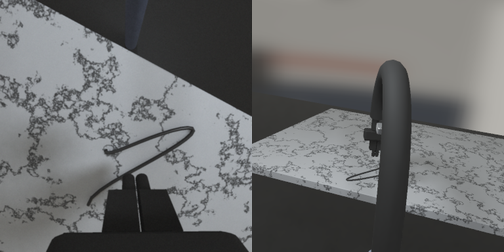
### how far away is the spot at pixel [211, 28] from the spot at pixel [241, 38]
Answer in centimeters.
25.0 centimeters

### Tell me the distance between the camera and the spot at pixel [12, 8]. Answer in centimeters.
17.9 centimeters

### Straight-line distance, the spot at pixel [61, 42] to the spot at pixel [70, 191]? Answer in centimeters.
24.7 centimeters

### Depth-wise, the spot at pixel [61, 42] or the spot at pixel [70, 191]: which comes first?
the spot at pixel [61, 42]

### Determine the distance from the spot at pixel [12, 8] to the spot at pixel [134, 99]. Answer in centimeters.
20.3 centimeters

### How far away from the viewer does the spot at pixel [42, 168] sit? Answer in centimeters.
23.8 centimeters

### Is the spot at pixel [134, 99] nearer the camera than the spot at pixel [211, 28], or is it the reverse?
the spot at pixel [134, 99]

